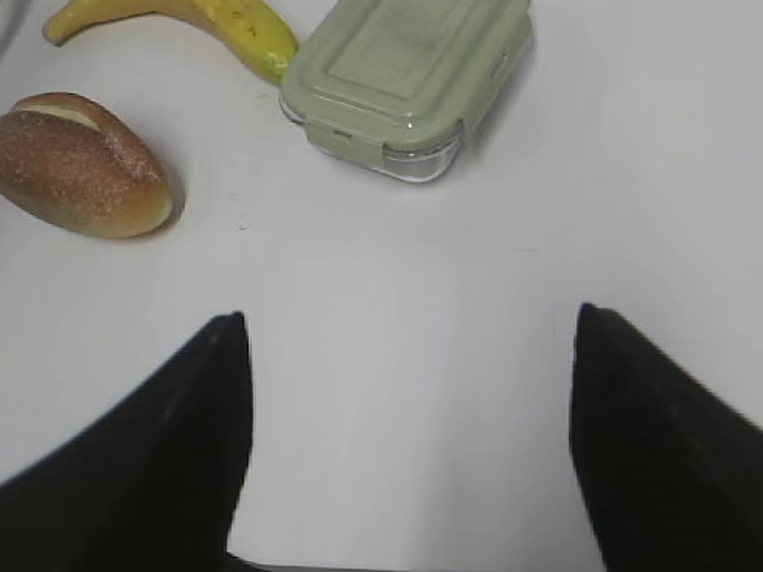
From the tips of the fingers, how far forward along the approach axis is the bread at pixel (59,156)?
25.8 cm.
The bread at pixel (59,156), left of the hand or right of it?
Left.
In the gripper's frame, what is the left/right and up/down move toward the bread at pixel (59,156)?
Left 16.7 cm and down 6.0 cm.
